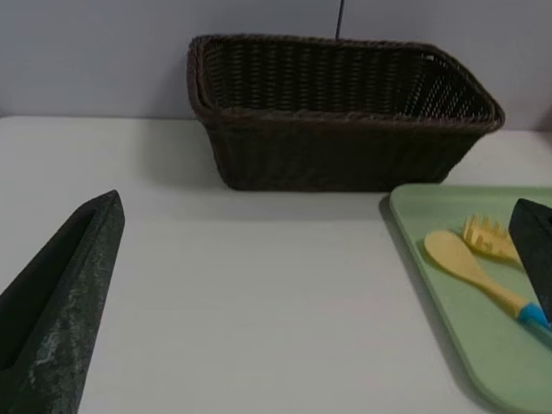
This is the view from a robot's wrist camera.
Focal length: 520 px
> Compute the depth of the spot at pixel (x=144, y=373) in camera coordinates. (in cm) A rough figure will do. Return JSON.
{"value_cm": 34}
